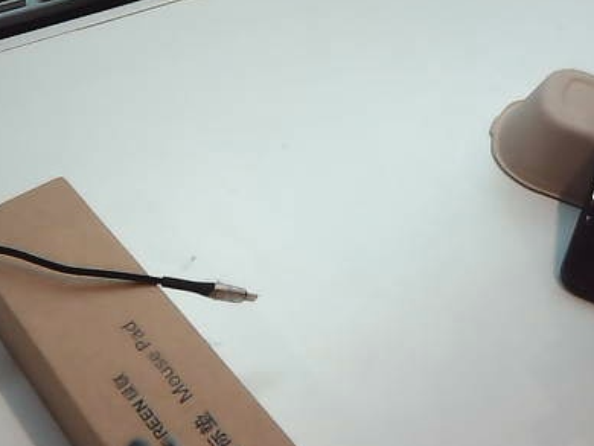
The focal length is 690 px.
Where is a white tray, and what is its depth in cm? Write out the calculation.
Pixel: (556, 133)
Edge pixels: (530, 189), (570, 68)
Apparent size = √((570 - 530)² + (189 - 68)²) = 127 px
Actual size ≈ 10.0 cm
Depth = focal length · actual size / apparent size = 690 · 10.0 / 127 = 54.3 cm
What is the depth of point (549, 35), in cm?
65.9
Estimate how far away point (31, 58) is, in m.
0.565
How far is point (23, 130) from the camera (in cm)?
50.7
